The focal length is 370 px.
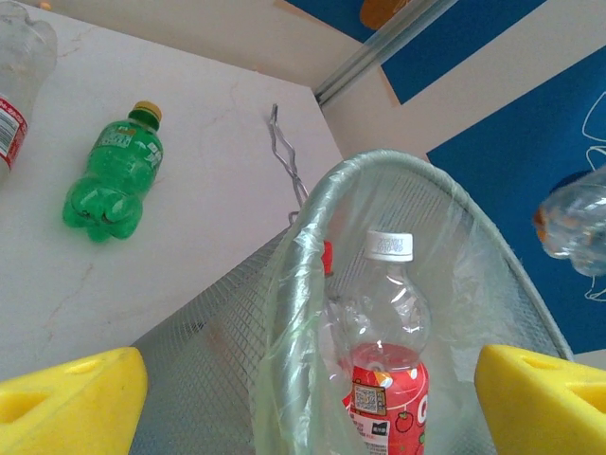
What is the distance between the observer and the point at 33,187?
0.325 m

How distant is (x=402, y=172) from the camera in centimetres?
20.1

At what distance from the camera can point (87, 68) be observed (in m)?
0.416

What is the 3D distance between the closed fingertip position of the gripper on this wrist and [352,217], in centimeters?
13.2

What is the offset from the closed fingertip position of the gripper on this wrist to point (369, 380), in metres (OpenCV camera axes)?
(0.039, 0.059, 0.133)

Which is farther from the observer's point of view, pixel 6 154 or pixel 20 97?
pixel 20 97

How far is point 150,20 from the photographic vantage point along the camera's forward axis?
0.502 m

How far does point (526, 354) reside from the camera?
8.4 centimetres

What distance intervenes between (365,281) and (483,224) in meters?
0.091

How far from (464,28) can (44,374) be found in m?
0.773

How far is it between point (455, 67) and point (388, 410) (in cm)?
64.2

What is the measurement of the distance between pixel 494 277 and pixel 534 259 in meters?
0.428

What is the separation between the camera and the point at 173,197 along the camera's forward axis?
42.4 cm

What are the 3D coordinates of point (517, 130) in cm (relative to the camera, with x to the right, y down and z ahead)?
(35.9, -16.2, 62.0)

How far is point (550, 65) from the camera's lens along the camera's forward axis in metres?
0.584

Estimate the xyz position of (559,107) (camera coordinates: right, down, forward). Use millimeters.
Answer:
(404, -188, 582)

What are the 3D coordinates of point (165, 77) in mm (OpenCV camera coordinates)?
(-185, -200, 495)

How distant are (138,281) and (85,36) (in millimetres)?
302

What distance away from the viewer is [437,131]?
2.300 ft

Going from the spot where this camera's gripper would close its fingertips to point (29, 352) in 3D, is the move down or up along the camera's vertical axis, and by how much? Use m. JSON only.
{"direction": "down", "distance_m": 0.059}

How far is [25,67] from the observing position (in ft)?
1.064

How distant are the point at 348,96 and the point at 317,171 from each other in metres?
0.250

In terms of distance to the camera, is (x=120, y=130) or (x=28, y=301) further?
(x=120, y=130)

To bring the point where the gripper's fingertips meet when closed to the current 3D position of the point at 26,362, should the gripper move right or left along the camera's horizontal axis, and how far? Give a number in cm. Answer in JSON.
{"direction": "left", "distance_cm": 20.5}

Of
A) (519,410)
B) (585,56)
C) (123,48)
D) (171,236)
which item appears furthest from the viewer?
(585,56)

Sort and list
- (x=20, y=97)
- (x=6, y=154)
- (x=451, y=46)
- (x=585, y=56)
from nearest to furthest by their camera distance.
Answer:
(x=6, y=154)
(x=20, y=97)
(x=585, y=56)
(x=451, y=46)

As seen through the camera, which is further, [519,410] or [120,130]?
[120,130]
